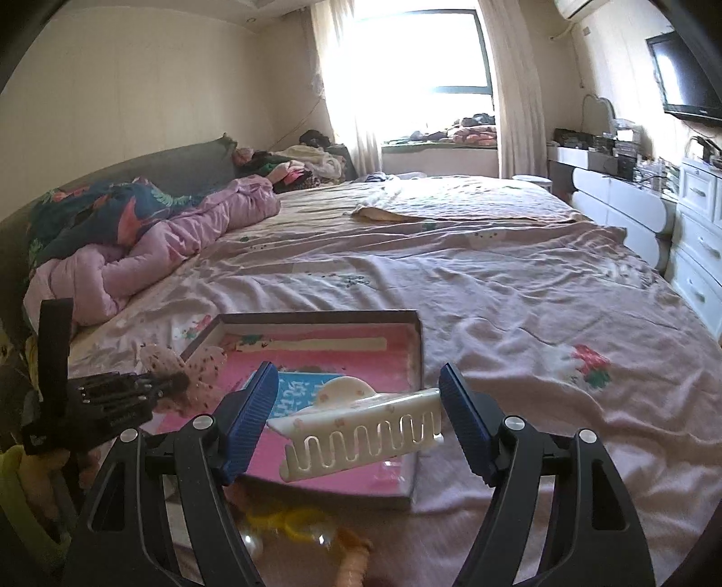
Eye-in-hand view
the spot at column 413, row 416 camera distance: 110 mm
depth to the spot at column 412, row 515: 157 mm
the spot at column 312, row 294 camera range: 484 mm
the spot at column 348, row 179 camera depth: 2533 mm
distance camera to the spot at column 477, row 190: 1127 mm
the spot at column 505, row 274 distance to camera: 433 mm
